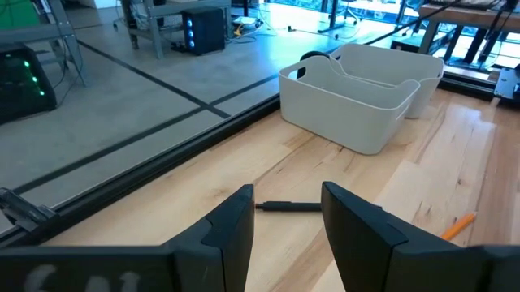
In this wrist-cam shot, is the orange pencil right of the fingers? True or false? True
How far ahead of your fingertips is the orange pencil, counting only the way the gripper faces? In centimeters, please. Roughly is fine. ~15cm
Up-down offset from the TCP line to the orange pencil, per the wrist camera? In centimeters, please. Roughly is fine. 12cm down
